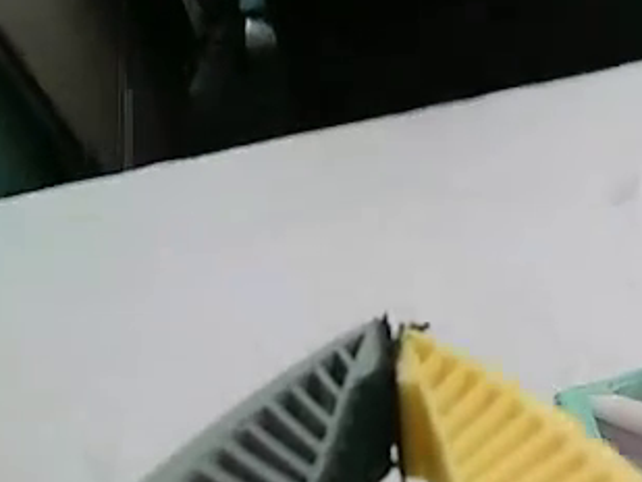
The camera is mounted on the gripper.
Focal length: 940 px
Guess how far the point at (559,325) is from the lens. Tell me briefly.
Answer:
Close to 0.435 meters.
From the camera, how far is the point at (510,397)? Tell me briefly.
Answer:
Somewhere near 0.113 meters.
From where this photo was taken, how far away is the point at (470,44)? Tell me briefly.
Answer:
0.822 meters from the camera.
